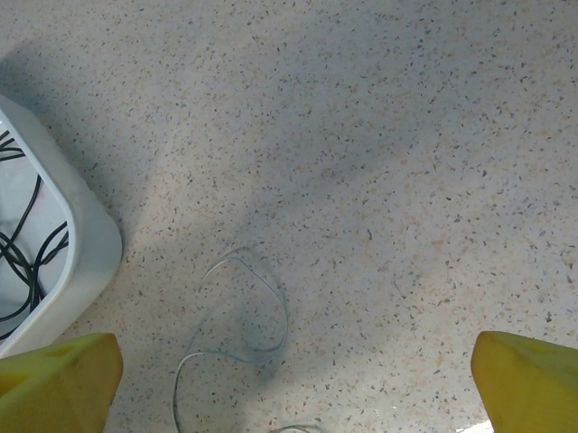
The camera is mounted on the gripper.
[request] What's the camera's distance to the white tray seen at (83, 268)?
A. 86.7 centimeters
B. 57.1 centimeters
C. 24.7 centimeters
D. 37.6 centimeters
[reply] C. 24.7 centimeters
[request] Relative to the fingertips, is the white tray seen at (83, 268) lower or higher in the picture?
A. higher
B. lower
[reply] A. higher
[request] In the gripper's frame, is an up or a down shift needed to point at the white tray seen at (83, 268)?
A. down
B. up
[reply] A. down
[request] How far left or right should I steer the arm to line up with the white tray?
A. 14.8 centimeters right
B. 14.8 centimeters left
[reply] B. 14.8 centimeters left
